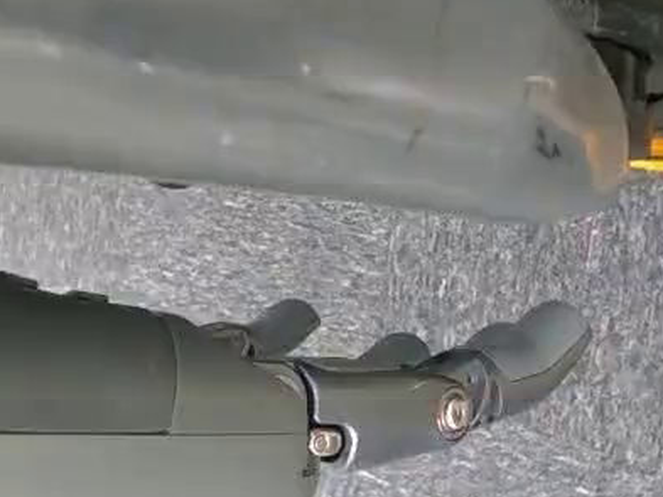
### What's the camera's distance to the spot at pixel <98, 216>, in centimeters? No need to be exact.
122 centimeters

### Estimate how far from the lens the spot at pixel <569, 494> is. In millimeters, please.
782 millimeters

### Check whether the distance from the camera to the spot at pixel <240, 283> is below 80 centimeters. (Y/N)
N

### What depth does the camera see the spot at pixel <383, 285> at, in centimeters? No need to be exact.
91 centimeters

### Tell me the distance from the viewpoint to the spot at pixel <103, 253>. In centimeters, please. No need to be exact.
122 centimeters

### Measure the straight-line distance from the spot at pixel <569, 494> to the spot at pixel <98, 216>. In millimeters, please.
837 millimeters

